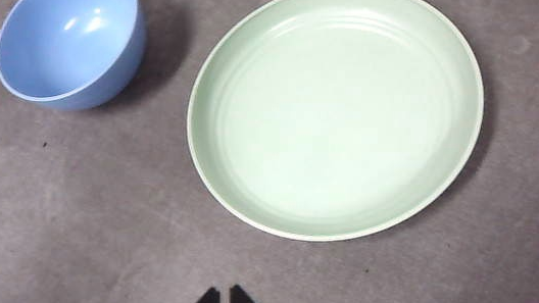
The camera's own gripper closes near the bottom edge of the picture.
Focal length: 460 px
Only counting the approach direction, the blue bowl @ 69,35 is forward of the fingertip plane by 35.3 cm.
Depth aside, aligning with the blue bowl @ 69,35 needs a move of 14.3 cm left and 5.2 cm up.
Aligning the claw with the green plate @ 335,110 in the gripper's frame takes 8.3 cm right and 0.5 cm up.
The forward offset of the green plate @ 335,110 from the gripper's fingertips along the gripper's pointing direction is 23.4 cm.
